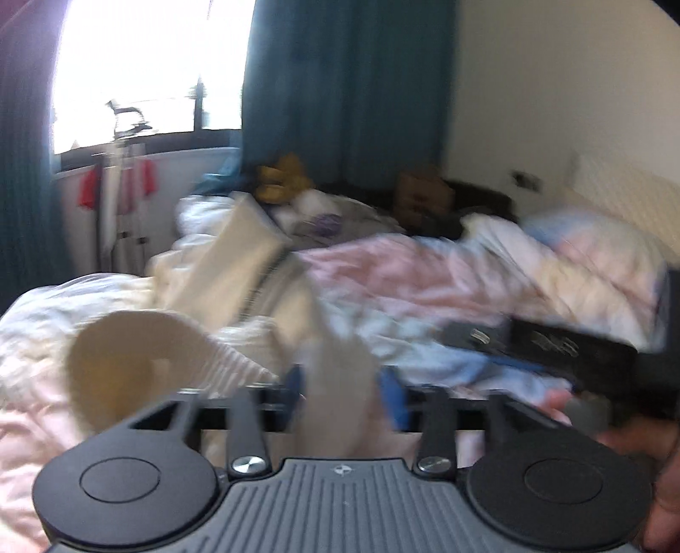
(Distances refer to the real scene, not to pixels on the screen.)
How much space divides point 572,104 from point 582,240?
3.321 feet

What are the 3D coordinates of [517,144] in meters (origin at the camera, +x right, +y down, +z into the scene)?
(1.011, -0.859, 1.477)

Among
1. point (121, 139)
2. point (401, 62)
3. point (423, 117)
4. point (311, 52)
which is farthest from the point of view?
point (423, 117)

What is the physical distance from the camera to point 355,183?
1767mm

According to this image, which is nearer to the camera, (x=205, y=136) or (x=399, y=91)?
(x=205, y=136)

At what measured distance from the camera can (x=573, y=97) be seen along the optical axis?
42.44 inches

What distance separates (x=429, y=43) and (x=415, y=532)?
7.523 feet

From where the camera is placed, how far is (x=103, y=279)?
48.0 centimetres

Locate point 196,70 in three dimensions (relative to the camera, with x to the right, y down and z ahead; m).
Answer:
(-0.765, -1.181, 1.247)

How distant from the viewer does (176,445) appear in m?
0.06

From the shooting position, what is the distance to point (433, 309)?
1.853ft

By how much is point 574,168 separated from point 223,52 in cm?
191.2

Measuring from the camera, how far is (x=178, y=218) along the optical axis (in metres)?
1.14

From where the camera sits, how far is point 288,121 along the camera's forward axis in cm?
138.6

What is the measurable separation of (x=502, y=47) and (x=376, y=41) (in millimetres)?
799

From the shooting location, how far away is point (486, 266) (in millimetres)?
707

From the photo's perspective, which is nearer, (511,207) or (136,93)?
(136,93)

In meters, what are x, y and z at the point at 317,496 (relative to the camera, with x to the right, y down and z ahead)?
(-0.005, 0.038, 0.051)

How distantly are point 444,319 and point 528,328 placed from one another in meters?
0.39

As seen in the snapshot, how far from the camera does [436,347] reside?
0.46 meters

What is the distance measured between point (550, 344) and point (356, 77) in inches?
70.76

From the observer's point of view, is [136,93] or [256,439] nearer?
[256,439]

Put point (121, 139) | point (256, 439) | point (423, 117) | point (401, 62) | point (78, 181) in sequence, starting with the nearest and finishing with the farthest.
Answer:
point (256, 439), point (121, 139), point (78, 181), point (401, 62), point (423, 117)
